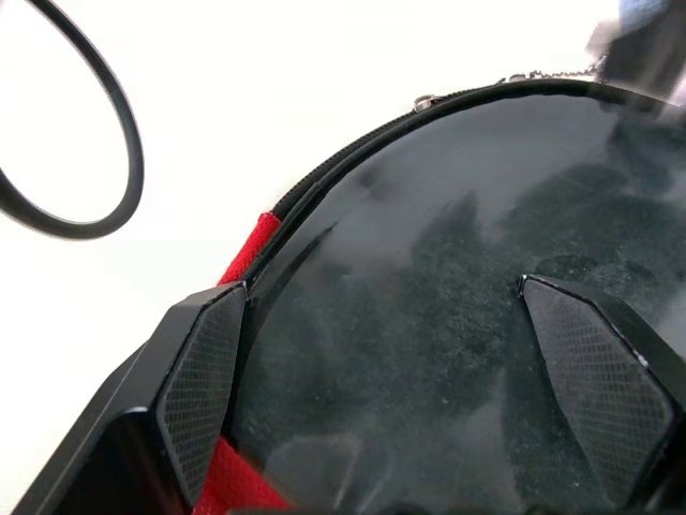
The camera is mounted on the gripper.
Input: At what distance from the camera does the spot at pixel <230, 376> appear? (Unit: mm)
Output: The spot at pixel <230, 376> sits about 91 mm away.
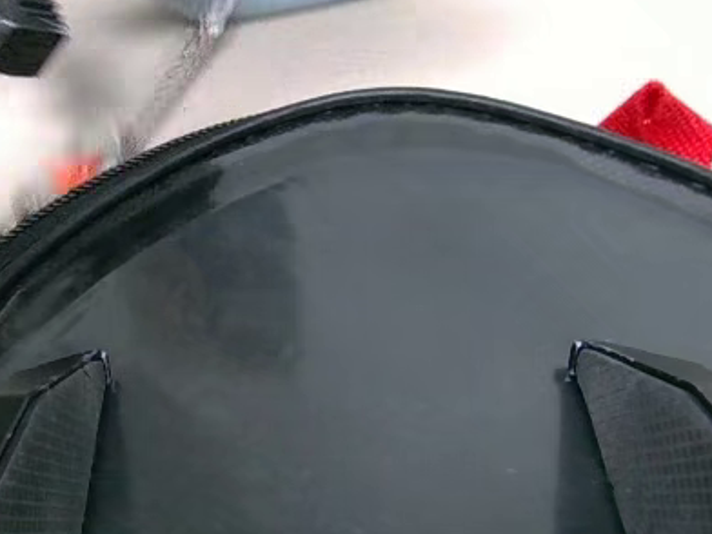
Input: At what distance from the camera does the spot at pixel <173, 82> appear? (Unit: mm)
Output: The spot at pixel <173, 82> sits about 182 mm away.
